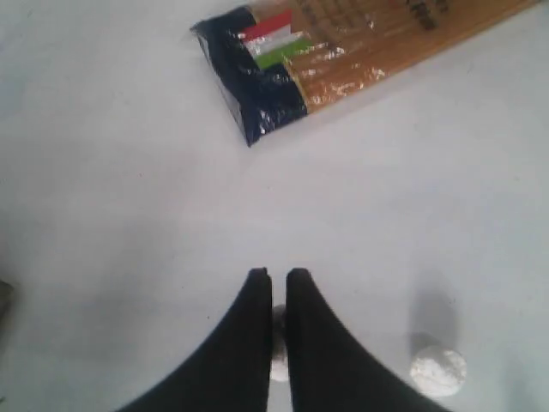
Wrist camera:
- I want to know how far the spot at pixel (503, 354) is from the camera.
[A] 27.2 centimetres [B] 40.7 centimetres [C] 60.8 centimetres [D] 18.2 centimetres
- D
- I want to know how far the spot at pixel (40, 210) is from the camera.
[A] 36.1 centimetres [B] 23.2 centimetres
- B
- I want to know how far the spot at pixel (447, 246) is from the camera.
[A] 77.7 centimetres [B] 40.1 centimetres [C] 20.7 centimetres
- C
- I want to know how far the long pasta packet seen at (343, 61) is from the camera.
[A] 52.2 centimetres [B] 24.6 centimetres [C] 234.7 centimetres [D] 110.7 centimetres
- B
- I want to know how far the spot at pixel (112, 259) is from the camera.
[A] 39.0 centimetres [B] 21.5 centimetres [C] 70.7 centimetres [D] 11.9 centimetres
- B
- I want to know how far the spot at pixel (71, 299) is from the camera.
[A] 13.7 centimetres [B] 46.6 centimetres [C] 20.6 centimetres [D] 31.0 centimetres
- C
